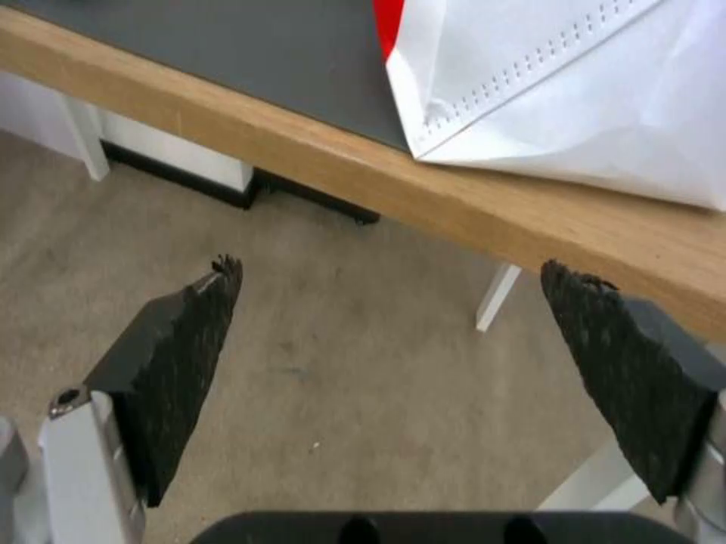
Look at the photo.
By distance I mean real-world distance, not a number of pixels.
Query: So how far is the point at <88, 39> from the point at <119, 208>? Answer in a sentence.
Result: The point at <88, 39> and the point at <119, 208> are 111.0 cm apart.
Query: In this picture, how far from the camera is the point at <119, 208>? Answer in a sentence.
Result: Seen from the camera, the point at <119, 208> lies at a depth of 114.0 cm.
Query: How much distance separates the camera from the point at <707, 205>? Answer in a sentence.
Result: The point at <707, 205> has a depth from the camera of 20.9 cm.
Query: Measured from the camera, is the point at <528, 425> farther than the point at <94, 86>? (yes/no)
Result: Yes.
